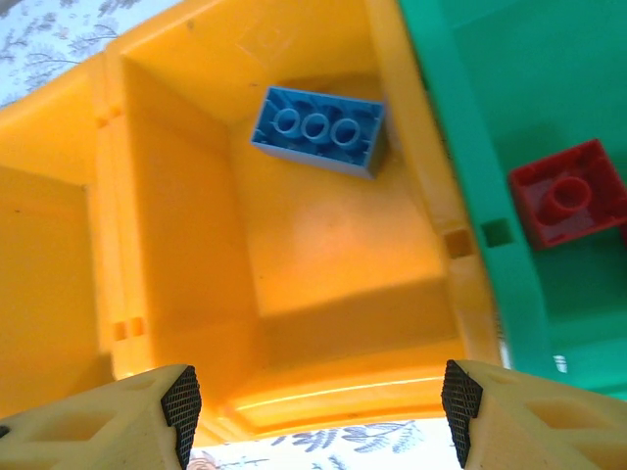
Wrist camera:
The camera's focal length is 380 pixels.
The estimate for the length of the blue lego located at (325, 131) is 0.064 m.
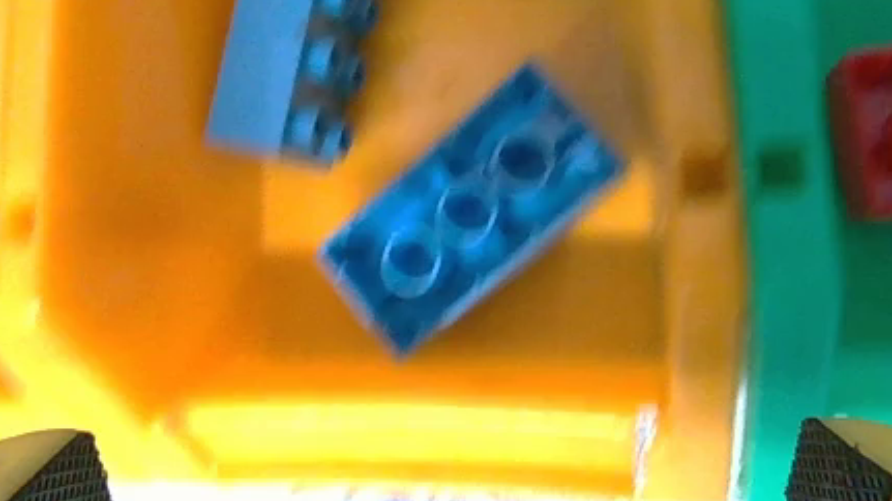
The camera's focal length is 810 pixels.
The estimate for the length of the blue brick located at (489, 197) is 0.062 m.
